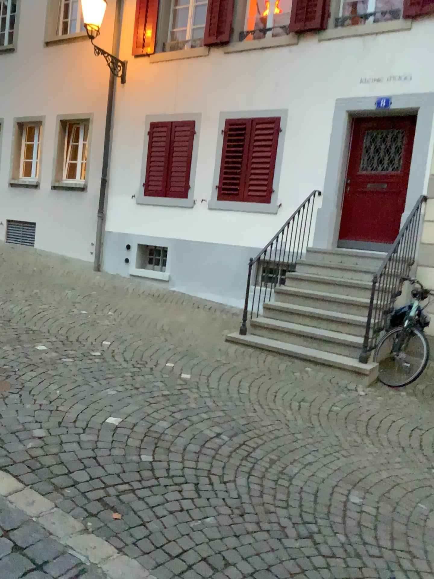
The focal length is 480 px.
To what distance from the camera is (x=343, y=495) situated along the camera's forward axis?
109 inches

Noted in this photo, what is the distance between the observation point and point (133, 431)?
10.2 feet

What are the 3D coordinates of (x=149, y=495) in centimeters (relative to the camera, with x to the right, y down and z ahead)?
(-34, 109, 246)

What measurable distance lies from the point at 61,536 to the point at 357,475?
6.08 feet

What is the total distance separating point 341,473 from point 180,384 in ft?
5.21

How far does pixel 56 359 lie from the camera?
420 centimetres

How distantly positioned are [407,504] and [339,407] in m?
1.43

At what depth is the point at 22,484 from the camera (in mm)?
2346

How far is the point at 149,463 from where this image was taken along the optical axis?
276cm

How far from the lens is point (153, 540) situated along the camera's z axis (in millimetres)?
2137

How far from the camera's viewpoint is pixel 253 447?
3166mm

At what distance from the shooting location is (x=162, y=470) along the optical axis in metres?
2.71

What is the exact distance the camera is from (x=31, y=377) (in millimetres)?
3711

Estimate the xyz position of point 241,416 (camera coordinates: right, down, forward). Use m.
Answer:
(0.20, 1.02, 3.66)

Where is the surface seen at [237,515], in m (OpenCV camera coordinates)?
(0.11, 1.17, 2.42)
